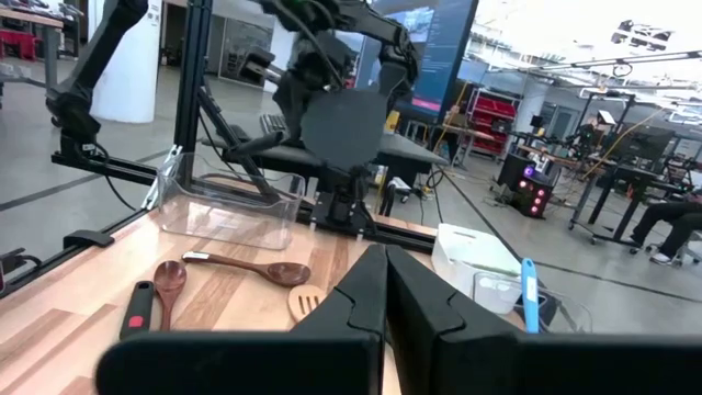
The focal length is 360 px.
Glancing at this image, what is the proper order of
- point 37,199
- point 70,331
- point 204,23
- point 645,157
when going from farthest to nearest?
point 645,157
point 37,199
point 204,23
point 70,331

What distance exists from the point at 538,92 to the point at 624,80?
1.036 m

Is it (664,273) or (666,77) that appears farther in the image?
(666,77)

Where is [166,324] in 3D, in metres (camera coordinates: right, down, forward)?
(-0.220, 0.149, 0.422)

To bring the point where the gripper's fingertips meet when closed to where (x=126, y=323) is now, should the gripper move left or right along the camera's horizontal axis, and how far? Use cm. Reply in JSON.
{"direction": "left", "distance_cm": 25.4}

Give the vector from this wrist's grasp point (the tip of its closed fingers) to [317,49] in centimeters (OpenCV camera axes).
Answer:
(-5.6, -22.1, 37.7)

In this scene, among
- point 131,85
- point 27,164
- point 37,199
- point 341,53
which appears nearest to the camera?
point 341,53

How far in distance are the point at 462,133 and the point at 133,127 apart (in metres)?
4.239

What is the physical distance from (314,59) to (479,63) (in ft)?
17.202

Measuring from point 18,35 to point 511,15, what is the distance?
5.994m

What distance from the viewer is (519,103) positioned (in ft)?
17.047

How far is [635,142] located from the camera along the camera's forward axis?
412.1 centimetres

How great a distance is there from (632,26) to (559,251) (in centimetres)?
324.6

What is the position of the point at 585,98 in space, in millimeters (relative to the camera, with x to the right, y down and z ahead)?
(3253, -1396, 4928)

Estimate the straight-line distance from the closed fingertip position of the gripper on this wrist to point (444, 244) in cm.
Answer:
64.5

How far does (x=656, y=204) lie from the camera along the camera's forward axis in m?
4.082

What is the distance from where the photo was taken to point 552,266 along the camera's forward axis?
3.267 metres

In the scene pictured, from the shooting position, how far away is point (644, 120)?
4.576 m

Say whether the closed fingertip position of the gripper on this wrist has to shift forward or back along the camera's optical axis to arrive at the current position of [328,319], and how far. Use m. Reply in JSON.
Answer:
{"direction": "back", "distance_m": 0.048}

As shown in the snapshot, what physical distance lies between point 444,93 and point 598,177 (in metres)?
4.608

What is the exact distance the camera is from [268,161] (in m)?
1.069

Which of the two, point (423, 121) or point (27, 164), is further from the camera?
point (27, 164)

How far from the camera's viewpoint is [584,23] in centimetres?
469.5

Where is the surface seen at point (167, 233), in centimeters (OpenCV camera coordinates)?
(-32.1, 6.0, 62.1)

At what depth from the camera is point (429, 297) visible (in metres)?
0.069

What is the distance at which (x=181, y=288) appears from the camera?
0.488 metres
